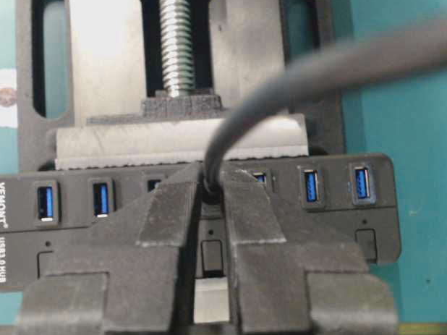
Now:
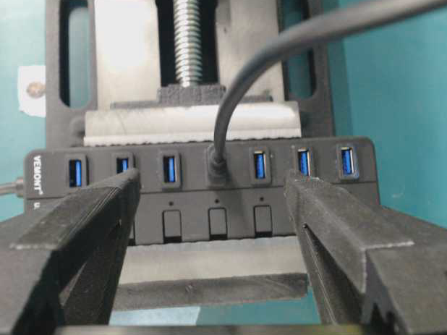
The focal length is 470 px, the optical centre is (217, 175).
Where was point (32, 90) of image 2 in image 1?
[2, 97]
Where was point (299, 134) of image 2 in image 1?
[305, 152]
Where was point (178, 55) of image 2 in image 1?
[165, 59]
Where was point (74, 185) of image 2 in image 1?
[45, 216]
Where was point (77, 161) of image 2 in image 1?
[48, 188]
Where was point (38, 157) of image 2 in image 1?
[2, 184]
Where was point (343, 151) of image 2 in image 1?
[357, 171]
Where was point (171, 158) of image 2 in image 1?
[157, 182]
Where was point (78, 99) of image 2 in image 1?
[55, 107]
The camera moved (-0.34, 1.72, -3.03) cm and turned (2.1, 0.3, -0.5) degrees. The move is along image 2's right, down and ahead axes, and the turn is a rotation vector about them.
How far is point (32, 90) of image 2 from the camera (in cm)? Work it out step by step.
In image 1: (2, 97)
Lens distortion: small
Corrected for the turn = (2, 97) rotated by (-2.1, -0.3, 0.5) degrees = (1, 113)
Disparity in x = 1 − 32 = -31 px
Pixels from centre = 1 − 217 = -216 px
Depth = (focal length × move right − pixels from centre × move ahead) ÷ disparity = (470 × (-0.34) − (-216) × (-3.03)) ÷ (-31) = (-159.8 − 654.48) ÷ (-31) = -814.28 ÷ (-31) = 26.3 cm
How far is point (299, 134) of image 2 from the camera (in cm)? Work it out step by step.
In image 1: (305, 152)
Lens distortion: small
Corrected for the turn = (305, 152) rotated by (-2.1, -0.3, 0.5) degrees = (302, 170)
Disparity in y = 170 − 134 = 36 px
Pixels from centre = 170 − 175 = -5 px
Depth = (focal length × move down − pixels from centre × move ahead) ÷ disparity = (470 × 1.72 − (-5) × (-3.03)) ÷ 36 = (808.4 − 15.15) ÷ 36 = 793.25 ÷ 36 = 22.0 cm
